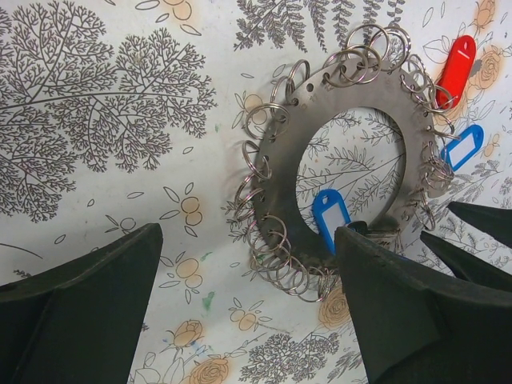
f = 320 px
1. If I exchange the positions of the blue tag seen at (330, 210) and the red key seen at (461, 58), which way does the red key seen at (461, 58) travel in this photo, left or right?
left
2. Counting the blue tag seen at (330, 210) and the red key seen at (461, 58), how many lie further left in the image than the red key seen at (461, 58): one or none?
one
